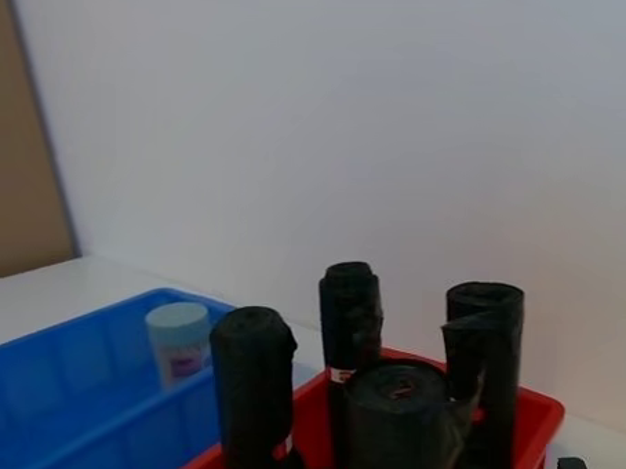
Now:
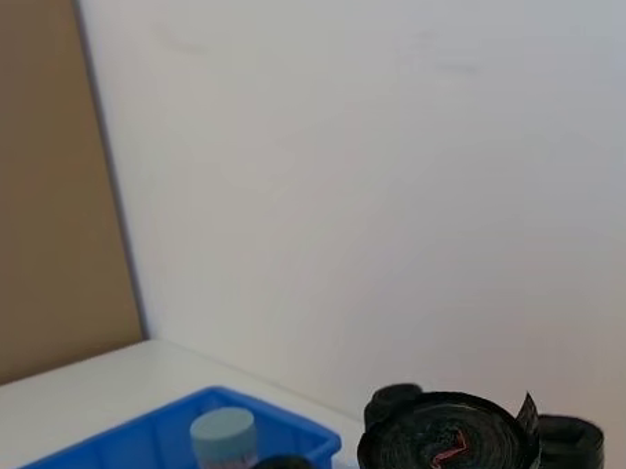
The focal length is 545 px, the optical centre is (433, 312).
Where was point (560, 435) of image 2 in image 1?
[488, 294]
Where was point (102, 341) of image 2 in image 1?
[29, 256]
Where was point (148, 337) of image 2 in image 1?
[79, 254]
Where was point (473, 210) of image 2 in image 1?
[414, 118]
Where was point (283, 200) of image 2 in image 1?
[226, 108]
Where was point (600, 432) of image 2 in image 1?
[521, 292]
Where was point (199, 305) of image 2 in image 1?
[135, 219]
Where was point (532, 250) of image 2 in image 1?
[468, 156]
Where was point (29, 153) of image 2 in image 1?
out of view
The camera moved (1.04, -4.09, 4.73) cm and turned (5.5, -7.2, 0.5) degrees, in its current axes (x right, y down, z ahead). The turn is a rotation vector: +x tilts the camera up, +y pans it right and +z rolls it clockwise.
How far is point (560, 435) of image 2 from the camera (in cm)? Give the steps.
Same point in image 1: (488, 294)
Lens distortion: small
Without the rotation = (488, 294) rotated by (-5.5, 7.2, -0.5) degrees = (559, 346)
Parallax in y = 346 - 435 = -89 px
Pixels from centre = 346 - 312 = 34 px
Depth = (focal length · move down - pixels from centre · move ahead) / parallax = (545 · (-4.09) - 34 · 4.73) / (-89) = (-2229.05 - 160.82) / (-89) = -2389.87 / (-89) = 26.9 cm
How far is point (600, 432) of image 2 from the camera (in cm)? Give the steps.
Same point in image 1: (521, 292)
Lens distortion: small
Without the rotation = (521, 292) rotated by (-5.5, 7.2, -0.5) degrees = (593, 344)
Parallax in y = 344 - 432 = -88 px
Pixels from centre = 344 - 312 = 32 px
Depth = (focal length · move down - pixels from centre · move ahead) / parallax = (545 · (-4.09) - 32 · 4.73) / (-88) = (-2229.05 - 151.36) / (-88) = -2380.41 / (-88) = 27.1 cm
